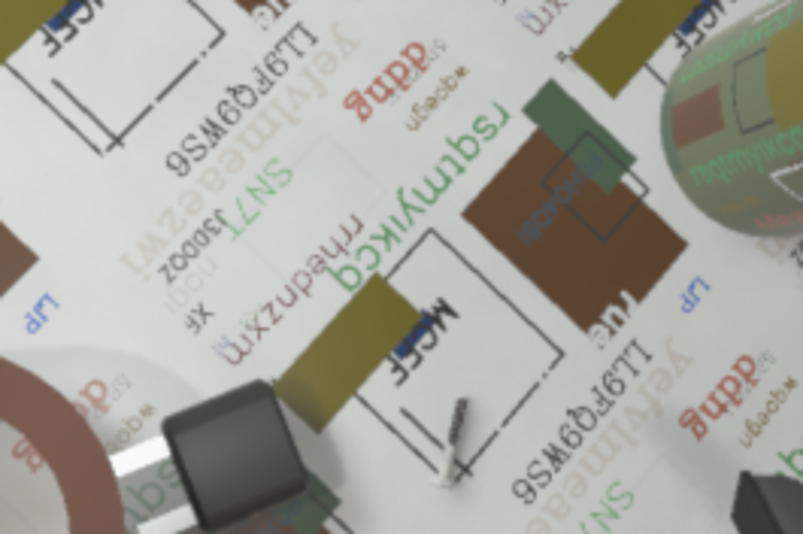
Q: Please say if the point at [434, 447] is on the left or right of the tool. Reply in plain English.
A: In this image, the point at [434, 447] sits on the gripper's right.
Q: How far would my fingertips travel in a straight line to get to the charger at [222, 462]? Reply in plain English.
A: Distance from the fingertips to the charger at [222, 462]: 8.2 inches.
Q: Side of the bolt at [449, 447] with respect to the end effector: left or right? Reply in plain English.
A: Relative to the gripper, the bolt at [449, 447] is on the right.
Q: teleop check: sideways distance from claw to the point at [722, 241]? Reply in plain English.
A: To line the gripper up with the point at [722, 241], it needs to move 5.6 inches to the right.
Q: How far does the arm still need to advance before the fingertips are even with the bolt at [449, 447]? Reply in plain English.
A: Ignoring sideways offset, the bolt at [449, 447] is ahead of the fingertips along the gripper's axis by 7.4 inches.
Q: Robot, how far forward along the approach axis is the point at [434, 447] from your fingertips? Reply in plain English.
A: The approach-axis offset between the TCP and the point at [434, 447] is 7.6 inches.
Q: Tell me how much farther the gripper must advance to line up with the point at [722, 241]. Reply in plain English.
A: The forward offset of the point at [722, 241] from the gripper's fingertips along the approach axis is 9.7 inches.
